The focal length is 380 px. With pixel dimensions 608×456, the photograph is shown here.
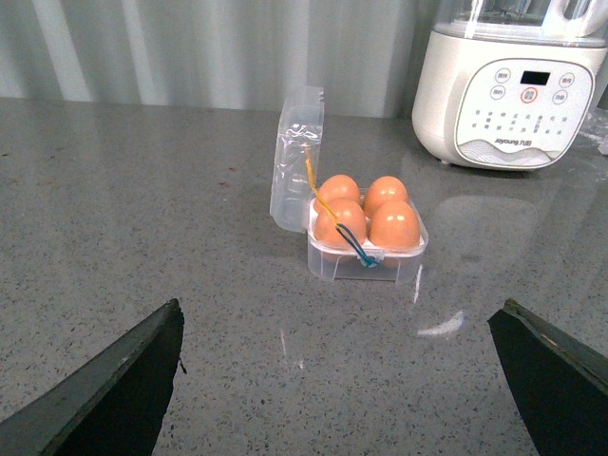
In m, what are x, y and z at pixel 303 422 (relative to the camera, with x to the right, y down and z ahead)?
(0.000, 0.108, 0.215)

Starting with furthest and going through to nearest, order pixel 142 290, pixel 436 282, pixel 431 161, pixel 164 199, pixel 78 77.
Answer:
pixel 78 77 > pixel 431 161 > pixel 164 199 > pixel 436 282 > pixel 142 290

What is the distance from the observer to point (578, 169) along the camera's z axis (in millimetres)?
566

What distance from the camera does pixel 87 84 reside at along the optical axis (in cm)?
74.5

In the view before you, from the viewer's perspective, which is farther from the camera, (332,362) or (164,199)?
(164,199)

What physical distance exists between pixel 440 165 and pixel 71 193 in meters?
0.484

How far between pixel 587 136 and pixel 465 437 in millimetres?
659

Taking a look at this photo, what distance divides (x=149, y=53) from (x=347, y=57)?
0.372 m

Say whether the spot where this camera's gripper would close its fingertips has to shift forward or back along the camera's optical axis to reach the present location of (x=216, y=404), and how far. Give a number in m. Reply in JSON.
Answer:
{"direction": "forward", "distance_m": 0.120}

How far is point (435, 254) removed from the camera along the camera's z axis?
1.191ft

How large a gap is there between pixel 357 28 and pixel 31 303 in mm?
649

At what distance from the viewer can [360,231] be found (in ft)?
1.002

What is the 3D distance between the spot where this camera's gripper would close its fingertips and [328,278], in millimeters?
220

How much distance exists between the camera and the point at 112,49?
0.708 m

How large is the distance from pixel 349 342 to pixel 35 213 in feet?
1.145

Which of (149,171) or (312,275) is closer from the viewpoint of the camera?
(312,275)

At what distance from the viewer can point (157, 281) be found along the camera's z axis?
1.018 feet

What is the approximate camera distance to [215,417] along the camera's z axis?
21.5 centimetres

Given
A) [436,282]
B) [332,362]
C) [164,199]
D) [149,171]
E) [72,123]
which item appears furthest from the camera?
[72,123]

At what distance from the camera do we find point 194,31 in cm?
68.8

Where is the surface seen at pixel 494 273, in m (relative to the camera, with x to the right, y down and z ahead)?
(0.173, 0.036, 0.341)

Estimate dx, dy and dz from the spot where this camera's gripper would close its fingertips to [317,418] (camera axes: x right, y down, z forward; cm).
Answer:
(-0.1, 8.5, 11.6)

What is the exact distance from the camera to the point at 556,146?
48.2 centimetres

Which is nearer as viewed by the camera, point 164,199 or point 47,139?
point 164,199

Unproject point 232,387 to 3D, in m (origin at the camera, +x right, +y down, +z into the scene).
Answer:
(-0.044, 0.094, 0.232)

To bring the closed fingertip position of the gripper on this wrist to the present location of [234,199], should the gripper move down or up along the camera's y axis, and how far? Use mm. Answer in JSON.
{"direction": "up", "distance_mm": 60}

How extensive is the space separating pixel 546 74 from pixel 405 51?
1.011ft
